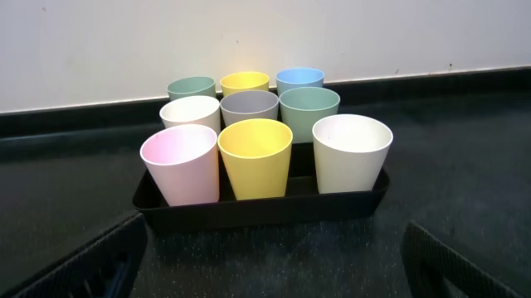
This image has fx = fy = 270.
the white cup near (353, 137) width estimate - 7.4 cm
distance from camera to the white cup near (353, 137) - 32.8 cm
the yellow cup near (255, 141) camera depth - 32.8 cm
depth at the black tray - 28.9 cm
